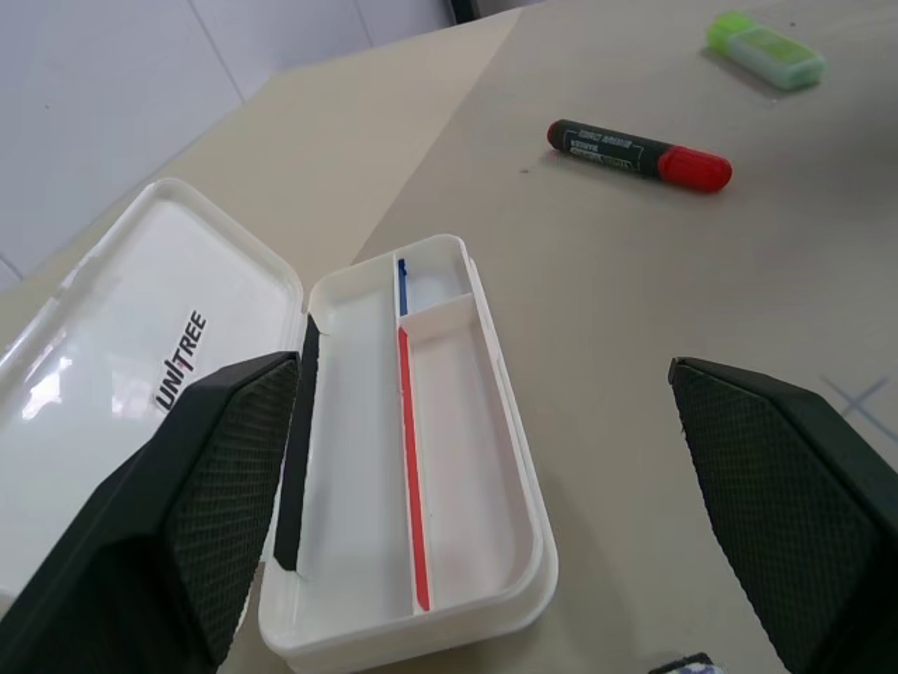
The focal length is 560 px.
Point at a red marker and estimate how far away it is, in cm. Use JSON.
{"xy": [693, 169], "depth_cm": 27.0}
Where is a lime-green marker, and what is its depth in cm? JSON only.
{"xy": [775, 56], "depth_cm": 33.3}
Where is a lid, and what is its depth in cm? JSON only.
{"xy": [178, 295], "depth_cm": 22.1}
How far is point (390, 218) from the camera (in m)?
0.358
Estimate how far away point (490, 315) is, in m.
0.237
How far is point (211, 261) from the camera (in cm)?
24.7
